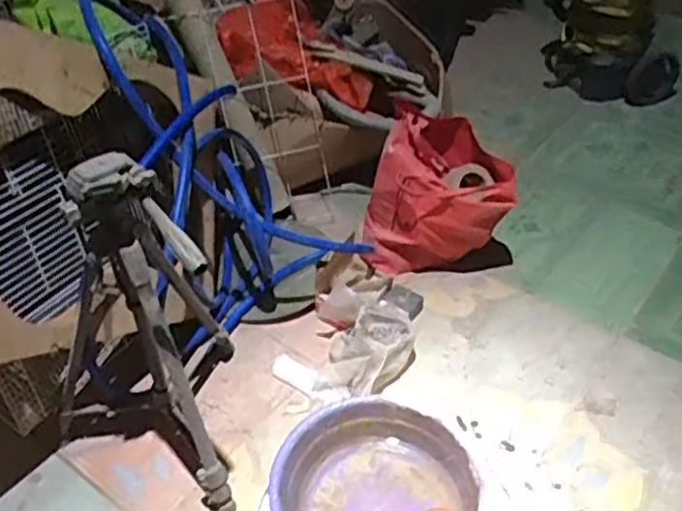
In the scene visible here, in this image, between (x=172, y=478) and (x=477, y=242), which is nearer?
(x=172, y=478)

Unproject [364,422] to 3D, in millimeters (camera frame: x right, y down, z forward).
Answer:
(24, 171, 709)

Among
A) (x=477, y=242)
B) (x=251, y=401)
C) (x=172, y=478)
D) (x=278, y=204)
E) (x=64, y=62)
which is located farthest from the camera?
(x=278, y=204)

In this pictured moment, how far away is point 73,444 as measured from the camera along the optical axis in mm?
1120

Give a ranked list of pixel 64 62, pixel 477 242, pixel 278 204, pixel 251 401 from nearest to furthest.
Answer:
pixel 64 62, pixel 251 401, pixel 477 242, pixel 278 204

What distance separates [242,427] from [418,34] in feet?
3.482

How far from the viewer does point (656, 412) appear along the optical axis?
115.2cm

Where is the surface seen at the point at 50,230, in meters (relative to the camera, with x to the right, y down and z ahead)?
(-0.432, -0.037, 1.033)

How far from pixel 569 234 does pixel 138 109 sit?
0.959m

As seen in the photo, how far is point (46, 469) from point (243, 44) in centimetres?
92.9

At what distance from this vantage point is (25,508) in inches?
41.16

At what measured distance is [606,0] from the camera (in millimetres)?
1742

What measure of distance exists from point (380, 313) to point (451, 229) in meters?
0.220

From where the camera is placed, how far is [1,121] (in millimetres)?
1024

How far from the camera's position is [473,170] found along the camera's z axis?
131.7 cm

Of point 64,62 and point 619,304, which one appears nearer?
point 64,62

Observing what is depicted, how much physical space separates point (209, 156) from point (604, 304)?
2.846 ft

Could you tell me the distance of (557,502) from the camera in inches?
41.22

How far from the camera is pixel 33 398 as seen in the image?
1086mm

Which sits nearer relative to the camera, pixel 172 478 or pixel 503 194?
pixel 172 478

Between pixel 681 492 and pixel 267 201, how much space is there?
3.036 ft

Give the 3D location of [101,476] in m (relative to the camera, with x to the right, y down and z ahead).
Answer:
(-0.375, 0.346, 1.084)

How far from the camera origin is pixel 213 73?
4.456ft
